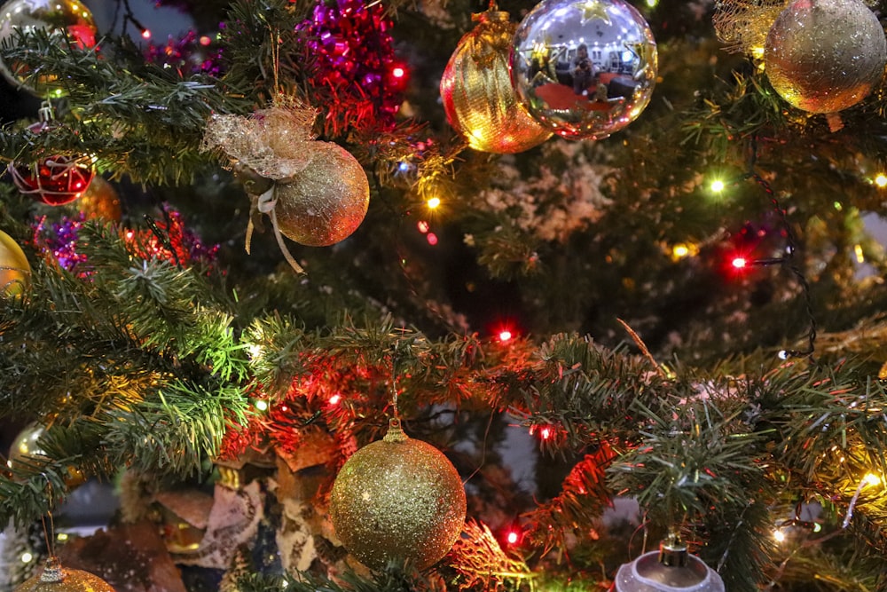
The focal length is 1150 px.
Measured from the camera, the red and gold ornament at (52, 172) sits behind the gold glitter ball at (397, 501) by 13.9 centimeters.
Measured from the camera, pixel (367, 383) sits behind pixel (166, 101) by 9.2 centimeters.
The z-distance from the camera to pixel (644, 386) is 59.1 centimeters.
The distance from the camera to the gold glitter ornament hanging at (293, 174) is 61.0 centimeters.
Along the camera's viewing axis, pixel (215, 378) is 62.7 centimeters out.
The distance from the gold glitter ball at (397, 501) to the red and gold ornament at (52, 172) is 32.2 centimeters.
